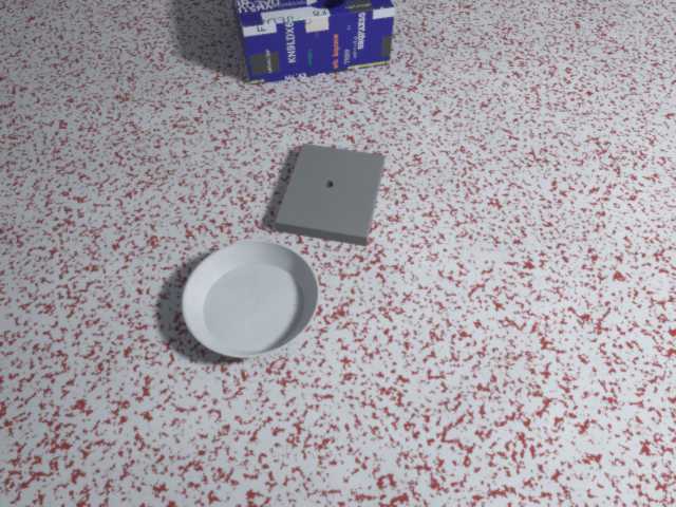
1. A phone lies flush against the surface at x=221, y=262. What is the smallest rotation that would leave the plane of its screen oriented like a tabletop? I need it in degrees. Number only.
54
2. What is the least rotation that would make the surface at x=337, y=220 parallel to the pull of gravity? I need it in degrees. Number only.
90
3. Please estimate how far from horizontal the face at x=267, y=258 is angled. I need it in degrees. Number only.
50
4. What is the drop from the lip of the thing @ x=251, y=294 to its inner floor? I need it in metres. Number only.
0.011
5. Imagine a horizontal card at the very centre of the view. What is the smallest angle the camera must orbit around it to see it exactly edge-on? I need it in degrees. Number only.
54
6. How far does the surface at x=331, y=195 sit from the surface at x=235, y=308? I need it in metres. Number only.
0.096
